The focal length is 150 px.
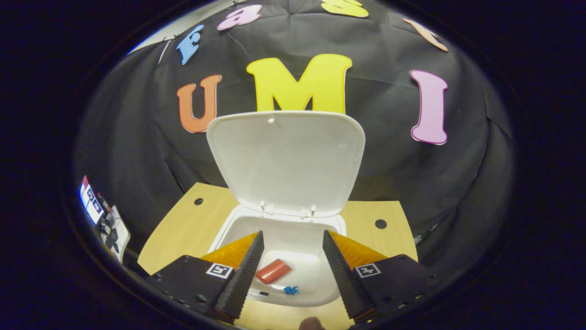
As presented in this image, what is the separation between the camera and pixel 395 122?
0.36 metres

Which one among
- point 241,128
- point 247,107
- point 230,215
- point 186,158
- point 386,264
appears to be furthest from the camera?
point 186,158

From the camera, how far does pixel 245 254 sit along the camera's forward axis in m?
0.09

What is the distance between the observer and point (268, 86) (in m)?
0.41

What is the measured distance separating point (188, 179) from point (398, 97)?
45.43 inches

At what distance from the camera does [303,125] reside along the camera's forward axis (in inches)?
5.25

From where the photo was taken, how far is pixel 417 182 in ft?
1.49

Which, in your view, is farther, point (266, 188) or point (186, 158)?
point (186, 158)

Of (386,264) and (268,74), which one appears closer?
(386,264)

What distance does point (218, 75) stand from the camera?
0.41m

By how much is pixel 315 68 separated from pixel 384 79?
225mm

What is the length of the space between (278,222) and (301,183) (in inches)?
4.37

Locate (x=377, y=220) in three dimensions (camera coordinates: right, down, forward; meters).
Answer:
(0.339, 0.232, 0.491)

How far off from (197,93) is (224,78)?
17.1 cm

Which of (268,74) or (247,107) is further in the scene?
(247,107)

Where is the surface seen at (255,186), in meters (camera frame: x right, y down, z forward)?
(-0.056, 0.028, 0.206)

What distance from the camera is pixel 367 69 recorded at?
307 millimetres

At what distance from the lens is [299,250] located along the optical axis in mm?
334

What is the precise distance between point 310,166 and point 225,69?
58.5 cm

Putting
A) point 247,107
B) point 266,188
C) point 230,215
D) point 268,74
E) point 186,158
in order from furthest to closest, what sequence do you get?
point 186,158 > point 247,107 > point 268,74 > point 230,215 > point 266,188

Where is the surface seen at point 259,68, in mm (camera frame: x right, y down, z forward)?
(-121, -401, 381)

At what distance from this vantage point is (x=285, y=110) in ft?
1.47

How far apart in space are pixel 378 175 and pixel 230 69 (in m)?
0.74
